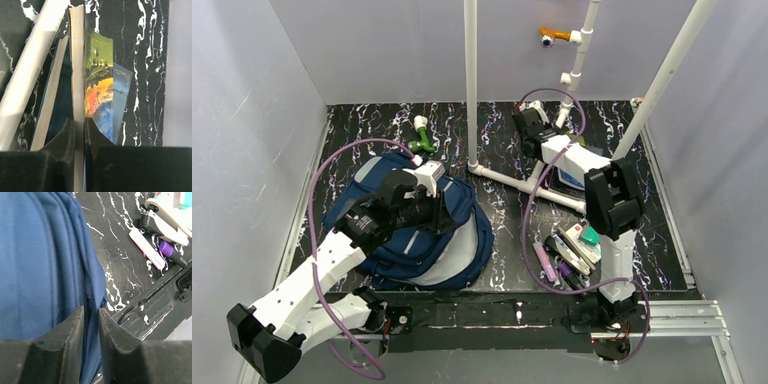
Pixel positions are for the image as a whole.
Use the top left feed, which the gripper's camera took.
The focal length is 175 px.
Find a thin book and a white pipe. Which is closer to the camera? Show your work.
Thin book: pixel (77, 59), depth ≈ 12.1 cm
White pipe: pixel (21, 76), depth ≈ 17.8 cm
Depths: 12.1 < 17.8
Closer to the camera: thin book
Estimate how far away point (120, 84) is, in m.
0.28
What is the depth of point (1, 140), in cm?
16.9
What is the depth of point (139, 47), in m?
0.34
